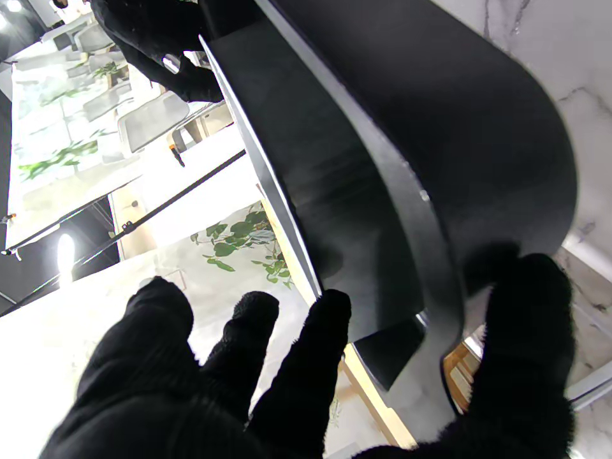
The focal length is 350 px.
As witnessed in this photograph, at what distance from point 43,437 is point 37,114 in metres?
1.93

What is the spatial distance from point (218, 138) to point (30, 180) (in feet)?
3.19

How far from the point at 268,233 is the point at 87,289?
60.2cm

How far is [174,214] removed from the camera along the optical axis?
8.296 feet

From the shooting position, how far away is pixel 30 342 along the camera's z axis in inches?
35.60

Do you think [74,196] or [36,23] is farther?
[36,23]

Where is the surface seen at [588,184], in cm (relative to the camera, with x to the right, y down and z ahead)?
(19.8, -3.1, 27.5)

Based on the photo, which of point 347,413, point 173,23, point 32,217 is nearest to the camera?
point 173,23

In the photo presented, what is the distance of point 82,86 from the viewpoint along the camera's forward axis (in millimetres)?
1997

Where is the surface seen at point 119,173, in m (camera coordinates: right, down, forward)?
(-0.866, -0.263, 1.527)

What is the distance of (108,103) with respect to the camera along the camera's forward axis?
72.84 inches

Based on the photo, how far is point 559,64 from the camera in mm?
251

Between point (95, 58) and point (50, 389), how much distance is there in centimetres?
219.0

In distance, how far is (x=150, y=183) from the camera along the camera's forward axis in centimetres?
292.5

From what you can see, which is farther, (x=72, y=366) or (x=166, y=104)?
(x=166, y=104)

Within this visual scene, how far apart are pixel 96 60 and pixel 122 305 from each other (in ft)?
6.42

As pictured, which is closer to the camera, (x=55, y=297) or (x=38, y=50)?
(x=55, y=297)

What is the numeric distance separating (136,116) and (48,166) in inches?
20.25

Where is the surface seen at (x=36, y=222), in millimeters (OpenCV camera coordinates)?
(-1209, -35, 1417)

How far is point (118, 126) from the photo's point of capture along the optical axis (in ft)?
5.66

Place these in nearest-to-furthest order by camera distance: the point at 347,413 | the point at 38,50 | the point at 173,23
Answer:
the point at 173,23 < the point at 347,413 < the point at 38,50

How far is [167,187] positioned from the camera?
2.82 meters

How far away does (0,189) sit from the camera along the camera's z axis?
347.4 centimetres
